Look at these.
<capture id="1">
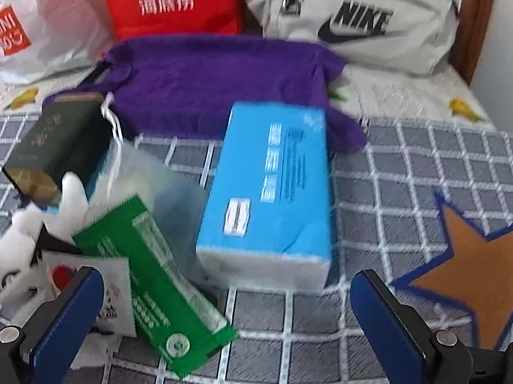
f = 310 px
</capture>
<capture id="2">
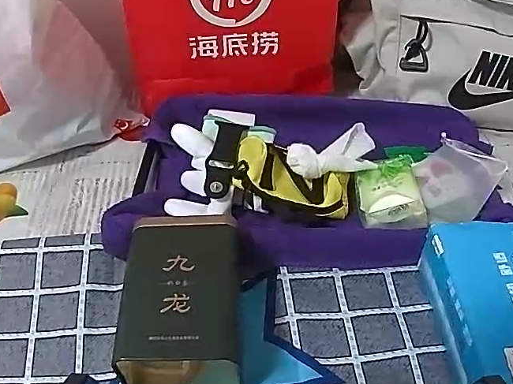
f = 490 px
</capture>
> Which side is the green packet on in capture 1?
Left.
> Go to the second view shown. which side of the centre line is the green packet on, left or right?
Right.
